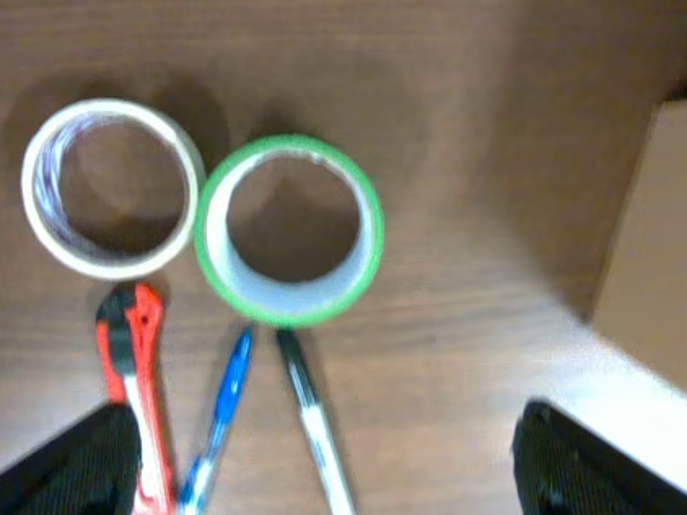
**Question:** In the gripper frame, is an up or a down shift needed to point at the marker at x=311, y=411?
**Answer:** down

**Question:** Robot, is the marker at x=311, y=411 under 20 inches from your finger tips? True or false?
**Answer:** true

